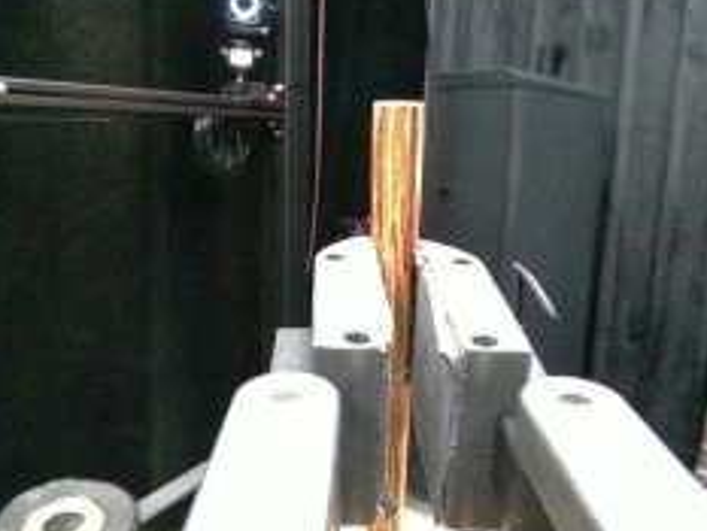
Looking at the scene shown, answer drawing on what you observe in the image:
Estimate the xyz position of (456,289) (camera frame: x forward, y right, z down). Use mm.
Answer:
(92, 14, 3)

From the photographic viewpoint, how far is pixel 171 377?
135.3 cm

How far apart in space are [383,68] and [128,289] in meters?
0.693

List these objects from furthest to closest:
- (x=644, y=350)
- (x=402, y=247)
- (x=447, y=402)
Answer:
(x=644, y=350)
(x=402, y=247)
(x=447, y=402)

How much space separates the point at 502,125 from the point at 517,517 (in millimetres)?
1475

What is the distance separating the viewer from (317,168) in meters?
1.522

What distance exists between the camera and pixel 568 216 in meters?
1.757

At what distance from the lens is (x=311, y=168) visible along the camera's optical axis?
59.48 inches

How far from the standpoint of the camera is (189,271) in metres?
1.360

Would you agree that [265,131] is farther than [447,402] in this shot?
Yes

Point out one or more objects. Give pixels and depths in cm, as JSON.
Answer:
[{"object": "slim wooden chopstick", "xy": [395, 186], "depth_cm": 9.9}]

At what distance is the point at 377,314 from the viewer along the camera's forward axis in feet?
0.279

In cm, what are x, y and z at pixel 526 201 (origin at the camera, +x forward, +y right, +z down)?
(154.4, 40.0, -14.8)

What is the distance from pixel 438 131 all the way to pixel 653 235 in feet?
2.613

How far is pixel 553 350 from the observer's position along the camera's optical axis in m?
1.779

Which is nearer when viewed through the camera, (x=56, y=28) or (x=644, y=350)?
(x=56, y=28)

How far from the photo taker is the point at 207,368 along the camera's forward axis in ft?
4.704

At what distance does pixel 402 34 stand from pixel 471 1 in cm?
92.1
